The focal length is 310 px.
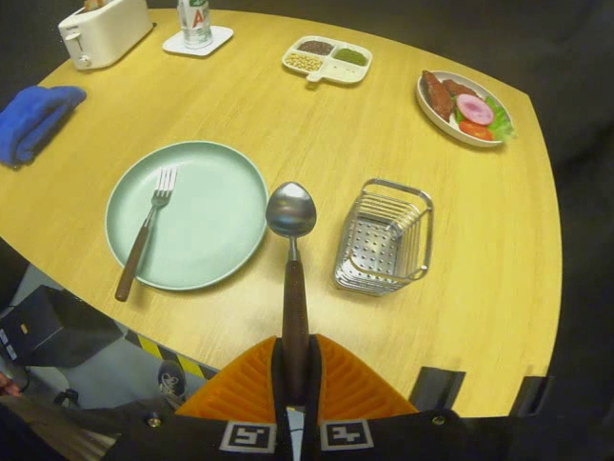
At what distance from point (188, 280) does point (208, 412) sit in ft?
0.864

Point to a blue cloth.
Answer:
(29, 122)

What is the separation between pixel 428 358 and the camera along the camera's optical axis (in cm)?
31.4

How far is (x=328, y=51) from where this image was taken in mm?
523

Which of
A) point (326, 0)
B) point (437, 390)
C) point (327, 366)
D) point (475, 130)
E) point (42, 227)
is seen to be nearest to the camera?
point (327, 366)

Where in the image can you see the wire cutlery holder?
[386, 236]

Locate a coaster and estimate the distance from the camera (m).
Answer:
[216,40], 0.530 m

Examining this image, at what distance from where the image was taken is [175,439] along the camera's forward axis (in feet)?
0.187

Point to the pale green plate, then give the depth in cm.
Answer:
(216, 223), 35.9 cm

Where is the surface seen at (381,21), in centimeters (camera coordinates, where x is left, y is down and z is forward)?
(-18.7, -56.4, 56.7)

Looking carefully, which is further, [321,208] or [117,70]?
[117,70]

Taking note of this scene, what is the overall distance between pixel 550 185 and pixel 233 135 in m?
0.580

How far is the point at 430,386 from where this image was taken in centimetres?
29.1

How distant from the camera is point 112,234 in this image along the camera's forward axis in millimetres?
324

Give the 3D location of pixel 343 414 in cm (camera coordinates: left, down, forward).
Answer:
(-1.2, 6.4, 7.9)

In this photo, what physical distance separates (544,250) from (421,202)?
24.1 centimetres

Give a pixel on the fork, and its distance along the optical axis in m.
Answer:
(147, 228), 0.326 m

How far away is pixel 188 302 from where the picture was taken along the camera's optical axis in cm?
31.9

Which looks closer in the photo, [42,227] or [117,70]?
[42,227]

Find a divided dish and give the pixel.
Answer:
(329, 59)

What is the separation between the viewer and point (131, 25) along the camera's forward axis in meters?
0.471

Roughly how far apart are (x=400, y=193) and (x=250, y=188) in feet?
0.653

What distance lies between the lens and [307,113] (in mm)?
458
